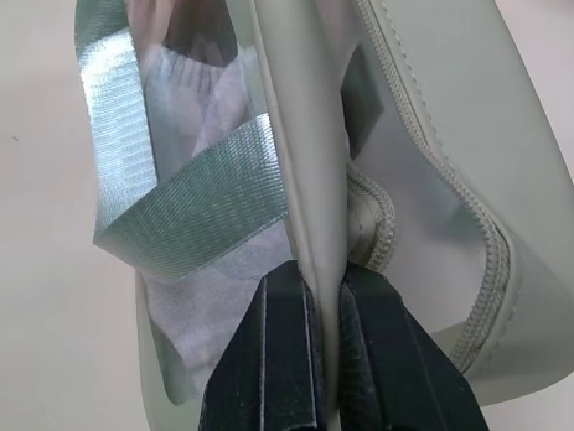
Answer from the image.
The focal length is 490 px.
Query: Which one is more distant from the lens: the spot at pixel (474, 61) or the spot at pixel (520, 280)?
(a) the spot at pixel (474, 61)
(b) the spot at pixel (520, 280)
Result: a
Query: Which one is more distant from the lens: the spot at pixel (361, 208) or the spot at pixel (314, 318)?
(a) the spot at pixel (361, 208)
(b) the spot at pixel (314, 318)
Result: a
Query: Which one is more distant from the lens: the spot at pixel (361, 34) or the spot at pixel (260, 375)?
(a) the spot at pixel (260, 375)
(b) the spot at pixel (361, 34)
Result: b
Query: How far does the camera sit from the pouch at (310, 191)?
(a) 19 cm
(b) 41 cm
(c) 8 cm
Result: c
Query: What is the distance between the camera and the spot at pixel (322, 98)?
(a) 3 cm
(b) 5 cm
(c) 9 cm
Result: c
